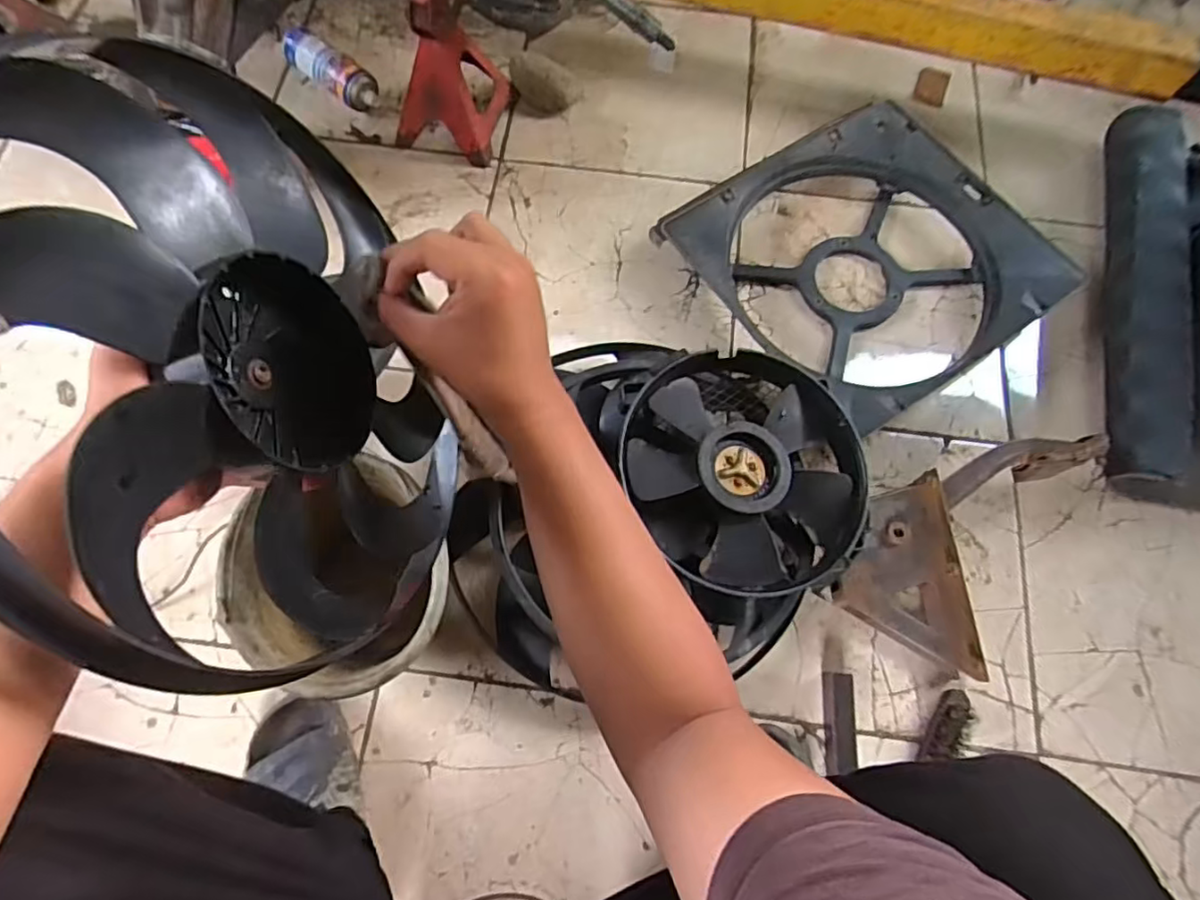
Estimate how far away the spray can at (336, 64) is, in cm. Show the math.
Endpoints: (282, 36), (377, 103)
Real size ~ 19.3 cm
Apparent size = sqrt((377 - 282)**2 + (103 - 36)**2) = 116 px
Focal length ~ 630 px
Distance from the camera = focal length * real size / apparent size = 630 * 19.3 / 116 = 104.8 cm
